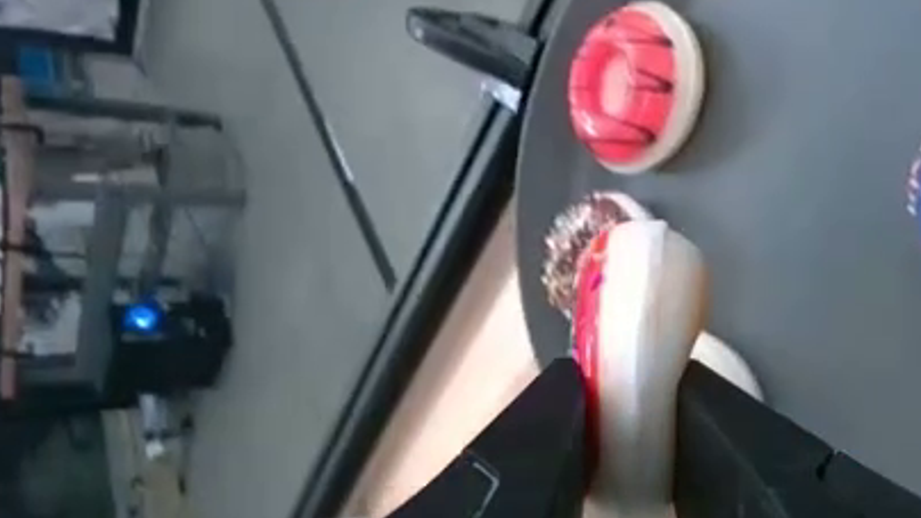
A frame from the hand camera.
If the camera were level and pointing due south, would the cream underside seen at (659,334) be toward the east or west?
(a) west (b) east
a
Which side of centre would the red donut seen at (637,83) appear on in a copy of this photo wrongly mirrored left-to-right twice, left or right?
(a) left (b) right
b
